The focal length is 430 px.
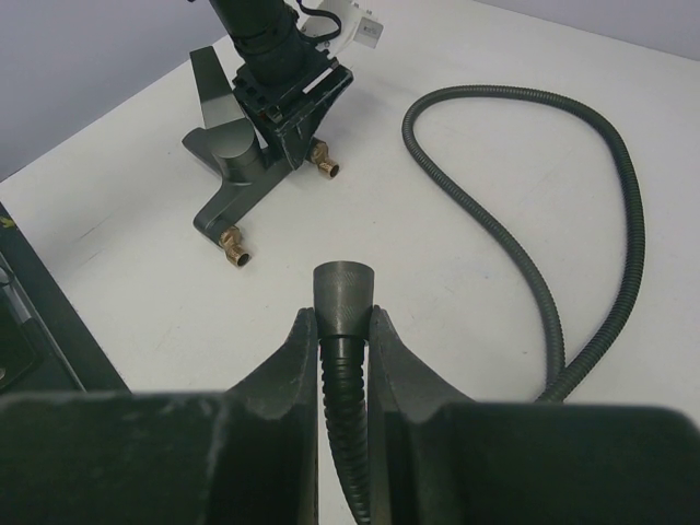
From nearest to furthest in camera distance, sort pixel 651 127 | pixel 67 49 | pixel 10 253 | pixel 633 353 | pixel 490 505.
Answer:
pixel 490 505 → pixel 633 353 → pixel 651 127 → pixel 10 253 → pixel 67 49

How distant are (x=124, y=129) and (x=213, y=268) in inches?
12.69

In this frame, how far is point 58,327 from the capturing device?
44.4 centimetres

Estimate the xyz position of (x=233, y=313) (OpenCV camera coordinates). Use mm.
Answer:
(-115, 44, 417)

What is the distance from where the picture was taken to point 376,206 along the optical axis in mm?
461

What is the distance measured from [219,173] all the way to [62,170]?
259mm

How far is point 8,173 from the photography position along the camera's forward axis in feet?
2.211

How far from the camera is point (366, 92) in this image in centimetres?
57.2

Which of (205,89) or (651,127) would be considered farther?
(651,127)

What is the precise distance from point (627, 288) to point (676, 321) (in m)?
0.043

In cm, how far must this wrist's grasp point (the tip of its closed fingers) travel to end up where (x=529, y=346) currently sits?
25.6

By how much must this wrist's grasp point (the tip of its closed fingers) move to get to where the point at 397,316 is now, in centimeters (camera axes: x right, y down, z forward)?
(4.3, 2.6, 23.6)

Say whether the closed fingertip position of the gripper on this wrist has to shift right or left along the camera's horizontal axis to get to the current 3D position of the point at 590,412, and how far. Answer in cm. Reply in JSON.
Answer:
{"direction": "right", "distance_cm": 2.0}

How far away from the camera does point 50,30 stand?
61.8 cm

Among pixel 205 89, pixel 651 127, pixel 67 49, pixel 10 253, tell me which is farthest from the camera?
pixel 67 49

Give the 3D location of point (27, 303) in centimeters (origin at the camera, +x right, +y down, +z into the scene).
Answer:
(-35.7, 3.9, 46.6)

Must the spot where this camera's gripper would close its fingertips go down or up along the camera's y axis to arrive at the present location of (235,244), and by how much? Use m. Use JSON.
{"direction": "up", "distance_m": 0.043}

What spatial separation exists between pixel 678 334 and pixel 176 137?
0.608m

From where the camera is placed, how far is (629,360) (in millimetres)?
332

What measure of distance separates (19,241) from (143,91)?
0.968 feet

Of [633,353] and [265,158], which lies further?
[265,158]

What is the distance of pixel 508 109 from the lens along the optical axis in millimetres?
509

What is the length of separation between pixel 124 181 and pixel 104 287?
165 mm

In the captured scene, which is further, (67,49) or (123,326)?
(67,49)

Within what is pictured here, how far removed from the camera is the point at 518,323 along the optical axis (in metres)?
0.364

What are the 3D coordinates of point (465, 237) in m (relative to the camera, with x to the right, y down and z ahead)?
(0.112, -0.030, 0.420)

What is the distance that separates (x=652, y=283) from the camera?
36.3 centimetres
